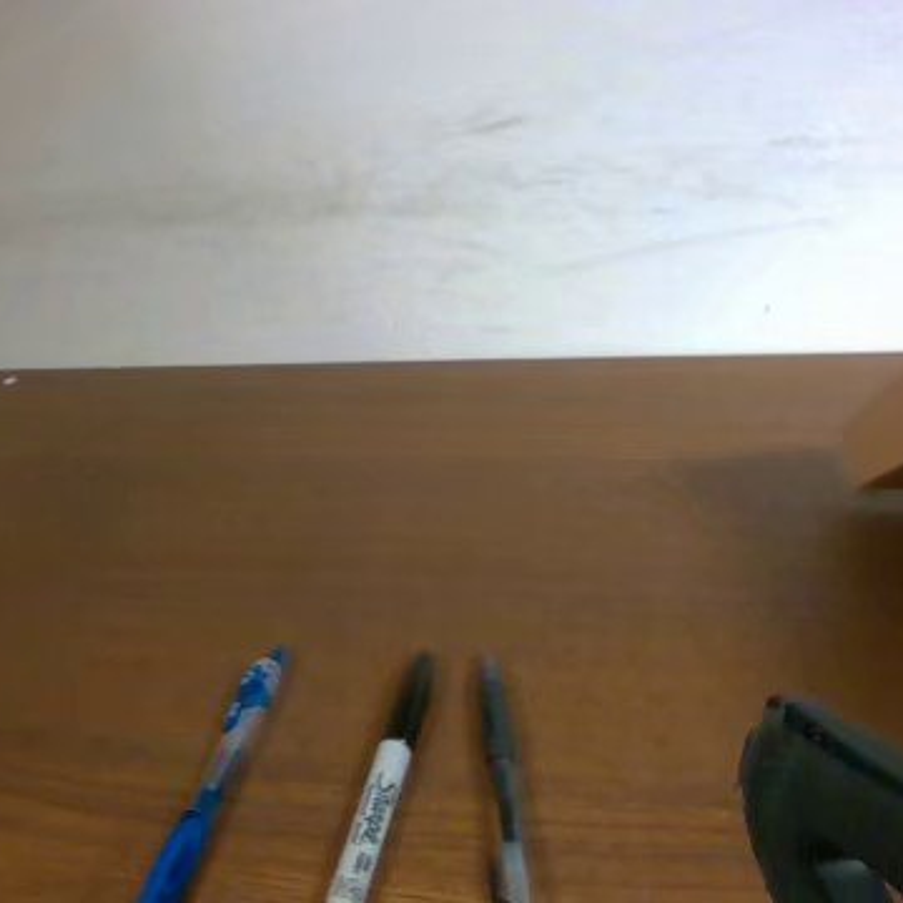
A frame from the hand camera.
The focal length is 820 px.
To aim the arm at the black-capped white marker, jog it 9 millimeters right and 154 millimeters down.
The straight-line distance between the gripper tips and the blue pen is 239 millimeters.
